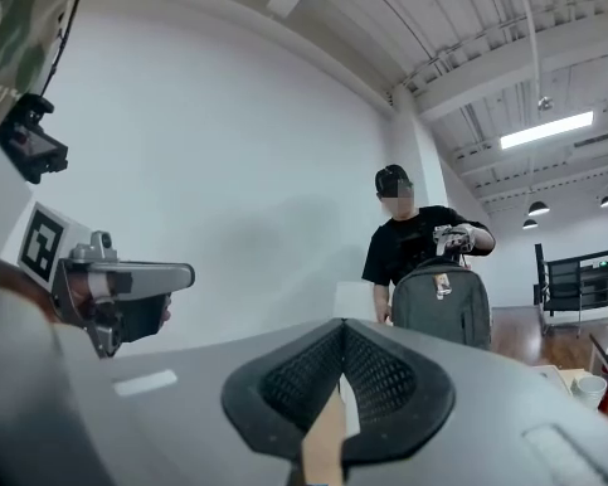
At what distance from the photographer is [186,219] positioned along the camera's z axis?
643 millimetres

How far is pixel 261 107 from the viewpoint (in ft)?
2.72

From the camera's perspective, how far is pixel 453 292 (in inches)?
17.75

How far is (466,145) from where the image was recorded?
2103mm

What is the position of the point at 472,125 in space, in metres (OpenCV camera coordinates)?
(2.257, -1.630, 1.650)

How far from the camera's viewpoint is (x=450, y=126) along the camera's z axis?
1.82 m

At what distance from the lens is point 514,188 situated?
2.53 m

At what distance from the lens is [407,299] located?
0.54 metres

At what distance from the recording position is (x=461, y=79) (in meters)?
0.97

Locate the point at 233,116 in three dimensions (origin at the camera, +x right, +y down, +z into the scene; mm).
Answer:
(-343, -560, 754)

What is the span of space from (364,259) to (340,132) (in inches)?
33.44

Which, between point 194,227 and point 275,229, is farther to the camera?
point 275,229

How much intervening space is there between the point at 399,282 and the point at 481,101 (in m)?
2.59

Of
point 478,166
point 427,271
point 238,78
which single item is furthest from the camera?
point 478,166

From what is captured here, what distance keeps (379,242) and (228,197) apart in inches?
28.53

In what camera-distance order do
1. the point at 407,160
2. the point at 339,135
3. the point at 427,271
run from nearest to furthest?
the point at 427,271 → the point at 339,135 → the point at 407,160

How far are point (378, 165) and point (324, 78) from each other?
0.79 metres

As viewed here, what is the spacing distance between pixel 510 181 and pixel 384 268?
4.84 m

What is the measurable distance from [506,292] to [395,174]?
5646mm

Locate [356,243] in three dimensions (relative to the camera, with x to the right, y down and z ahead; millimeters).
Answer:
(304, 6, 1063)

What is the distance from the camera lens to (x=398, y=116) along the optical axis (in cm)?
142.3

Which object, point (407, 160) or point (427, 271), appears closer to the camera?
point (427, 271)
